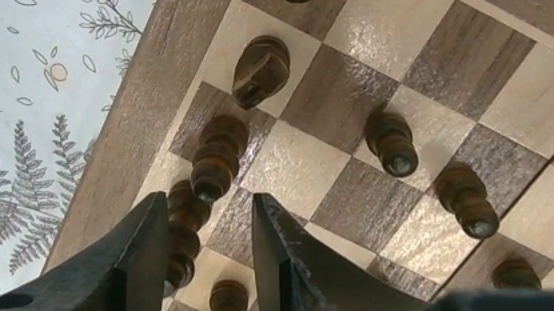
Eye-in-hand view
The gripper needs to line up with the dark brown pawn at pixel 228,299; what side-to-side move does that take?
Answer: right: 0.8cm
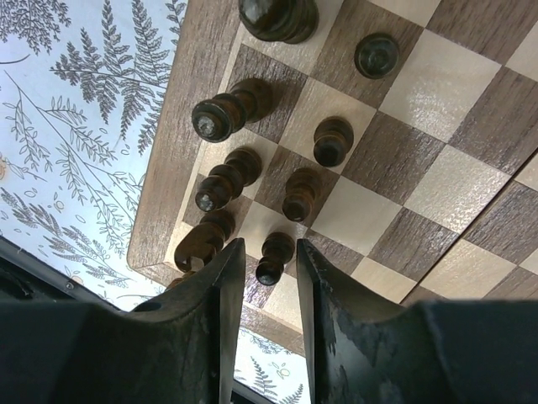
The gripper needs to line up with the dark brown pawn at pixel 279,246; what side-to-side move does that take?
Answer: right: 0.5cm
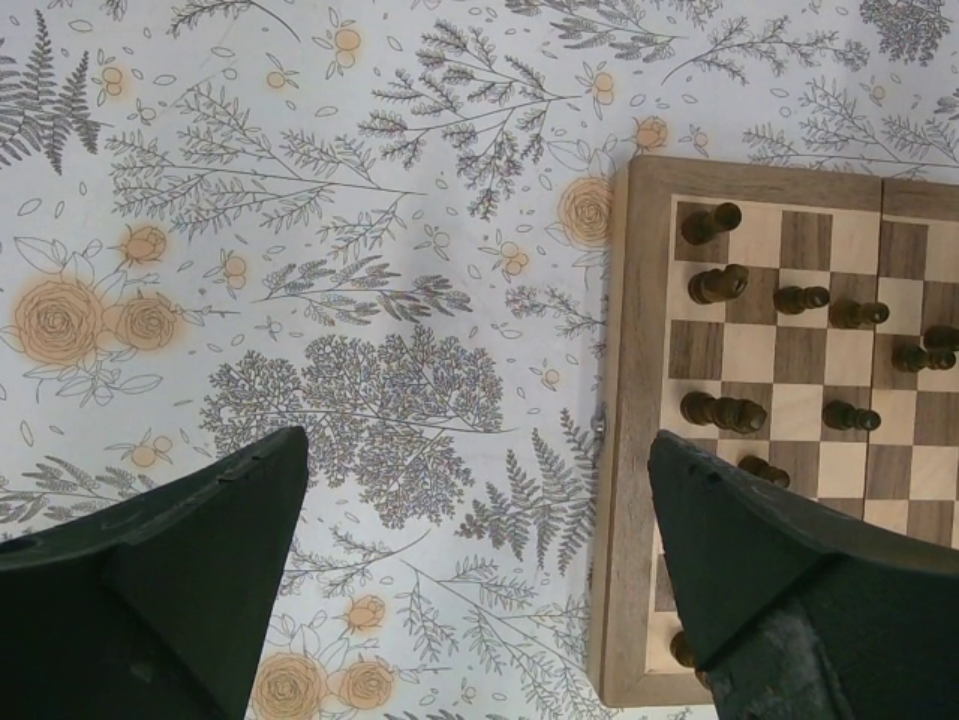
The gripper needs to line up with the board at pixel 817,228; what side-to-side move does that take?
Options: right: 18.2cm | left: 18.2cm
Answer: right: 18.2cm
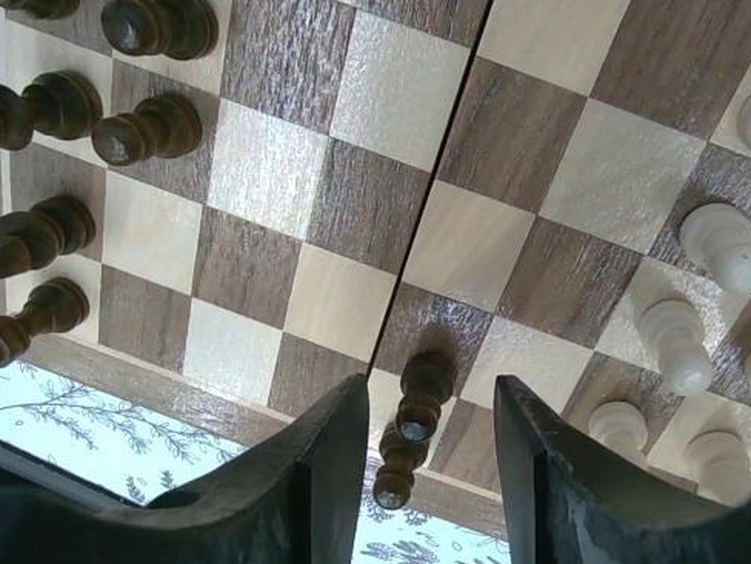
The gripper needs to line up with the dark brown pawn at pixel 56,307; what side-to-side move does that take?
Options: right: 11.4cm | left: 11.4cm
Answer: left: 11.4cm
